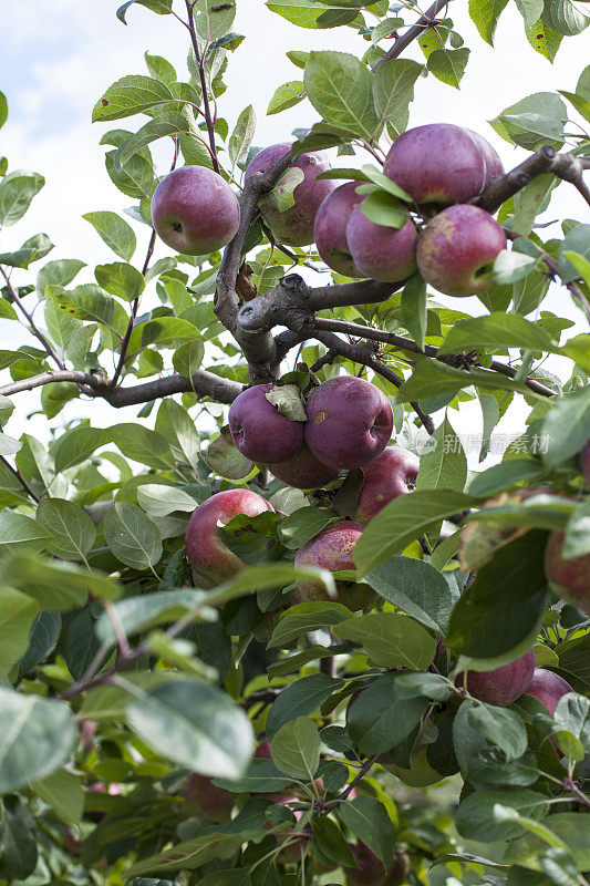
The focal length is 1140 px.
End to end, the ripe apple at (442, 163) spans about 0.077 metres.
Out of the ripe apple at (442, 163) and the green leaf at (503, 603), closest to the camera is the green leaf.
